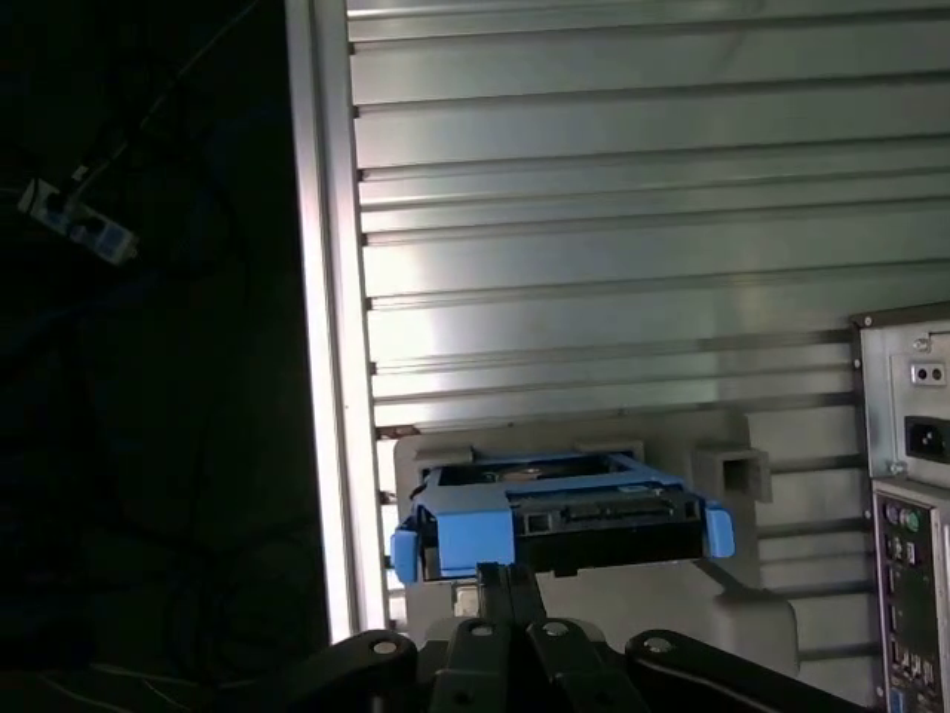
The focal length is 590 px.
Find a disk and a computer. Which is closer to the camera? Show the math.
Disk: at (594, 520), depth ≈ 20.9 cm
Computer: at (907, 430), depth ≈ 34.0 cm
Depths: 20.9 < 34.0
Closer to the camera: disk
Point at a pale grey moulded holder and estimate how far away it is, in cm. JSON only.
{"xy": [729, 477], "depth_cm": 34.9}
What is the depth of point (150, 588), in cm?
119.1
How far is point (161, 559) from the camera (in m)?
1.190
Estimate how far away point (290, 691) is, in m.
0.091
